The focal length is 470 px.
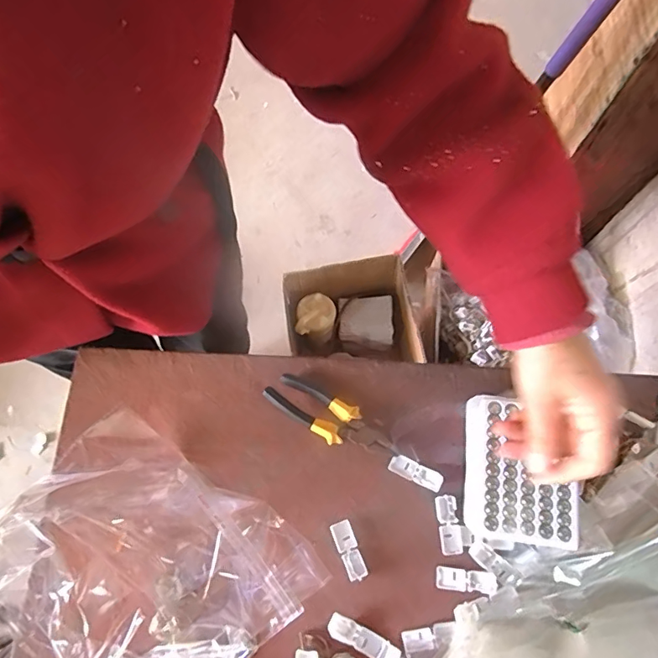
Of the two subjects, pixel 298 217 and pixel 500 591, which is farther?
pixel 298 217

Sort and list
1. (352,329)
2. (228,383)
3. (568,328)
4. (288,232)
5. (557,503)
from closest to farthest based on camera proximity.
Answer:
1. (568,328)
2. (557,503)
3. (228,383)
4. (352,329)
5. (288,232)

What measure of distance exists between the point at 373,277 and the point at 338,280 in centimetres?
8.1

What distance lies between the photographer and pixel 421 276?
134.9 cm

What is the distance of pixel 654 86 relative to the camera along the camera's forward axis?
0.74 metres

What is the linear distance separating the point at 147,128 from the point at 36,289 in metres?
0.27

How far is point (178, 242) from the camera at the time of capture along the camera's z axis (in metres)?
0.46

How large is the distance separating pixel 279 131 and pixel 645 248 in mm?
1100

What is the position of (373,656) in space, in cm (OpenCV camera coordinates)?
(4.2, 31.1, 43.8)

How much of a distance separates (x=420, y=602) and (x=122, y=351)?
1.378ft

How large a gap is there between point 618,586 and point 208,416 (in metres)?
0.45

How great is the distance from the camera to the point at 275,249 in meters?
1.42

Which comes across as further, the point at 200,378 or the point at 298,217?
the point at 298,217

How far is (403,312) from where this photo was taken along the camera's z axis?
41.70 inches

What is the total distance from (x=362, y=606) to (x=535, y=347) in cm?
30.5

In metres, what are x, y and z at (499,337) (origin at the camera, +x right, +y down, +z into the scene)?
(0.132, 0.007, 0.368)

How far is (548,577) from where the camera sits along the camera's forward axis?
1.488 ft

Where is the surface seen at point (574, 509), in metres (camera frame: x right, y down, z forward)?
(0.222, 0.165, 0.430)

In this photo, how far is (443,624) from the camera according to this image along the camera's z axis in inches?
17.71

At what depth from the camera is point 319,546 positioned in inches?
18.55

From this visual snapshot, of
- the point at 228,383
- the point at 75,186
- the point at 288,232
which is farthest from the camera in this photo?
the point at 288,232

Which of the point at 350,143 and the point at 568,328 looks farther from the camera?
the point at 350,143

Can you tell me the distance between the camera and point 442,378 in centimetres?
52.5
